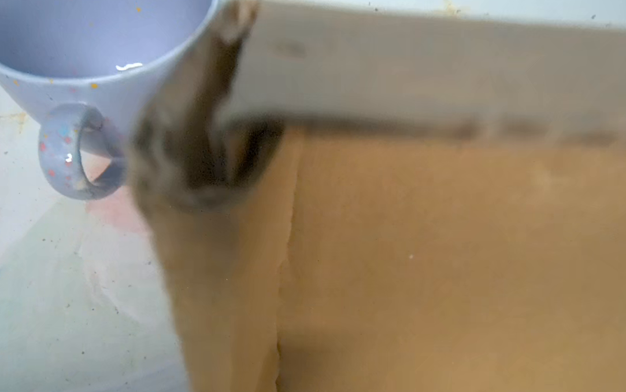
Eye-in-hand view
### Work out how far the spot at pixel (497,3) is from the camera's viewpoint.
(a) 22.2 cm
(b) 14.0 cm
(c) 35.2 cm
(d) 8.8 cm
c

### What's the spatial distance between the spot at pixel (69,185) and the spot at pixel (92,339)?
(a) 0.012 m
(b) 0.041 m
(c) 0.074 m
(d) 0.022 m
c

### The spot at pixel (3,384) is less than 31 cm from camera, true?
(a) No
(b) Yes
b

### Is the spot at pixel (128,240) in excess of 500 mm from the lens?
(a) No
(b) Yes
a

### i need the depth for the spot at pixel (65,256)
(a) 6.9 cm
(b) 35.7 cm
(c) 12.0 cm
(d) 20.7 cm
d

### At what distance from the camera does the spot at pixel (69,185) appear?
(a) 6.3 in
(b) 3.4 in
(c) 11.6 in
a

